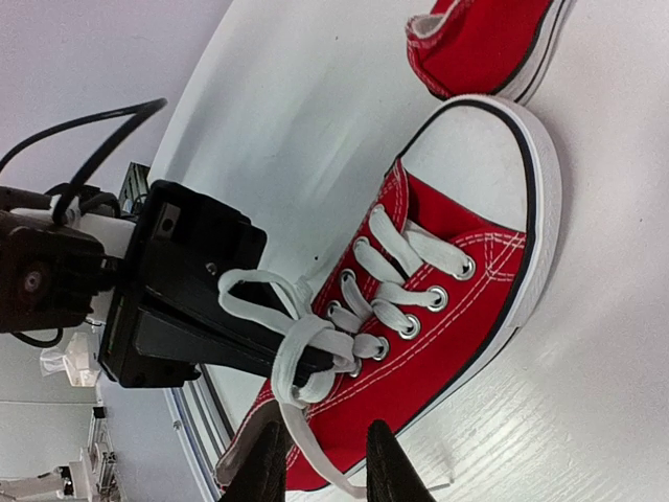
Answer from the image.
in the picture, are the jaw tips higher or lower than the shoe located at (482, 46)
The jaw tips are lower in the picture.
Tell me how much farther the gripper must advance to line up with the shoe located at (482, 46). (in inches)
Around 3.5 in forward.
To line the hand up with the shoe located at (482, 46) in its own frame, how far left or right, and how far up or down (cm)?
The alignment correction needed for the shoe located at (482, 46) in the end effector's frame is 6.4 cm right and 10.9 cm up.
